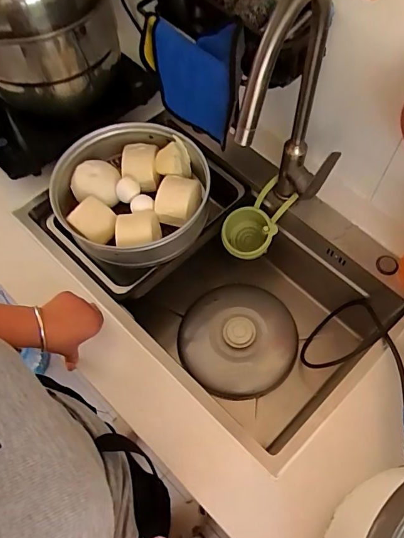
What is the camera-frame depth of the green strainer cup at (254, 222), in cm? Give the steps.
Edge pixels: (295, 193), (237, 258)
Real span across the view ~ 17.9 cm
Span in the image = sqrt((295 - 237)**2 + (258 - 193)**2) = 87 px
Focal length ~ 390 px
Depth = focal length * real span / span in the image = 390 * 17.9 / 87 = 80.2 cm
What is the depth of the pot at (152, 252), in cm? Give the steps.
Edge pixels: (48, 195), (209, 195)
Real span across the view ~ 29.8 cm
Span in the image = 209 - 48 = 161 px
Depth = focal length * real span / span in the image = 390 * 29.8 / 161 = 72.2 cm
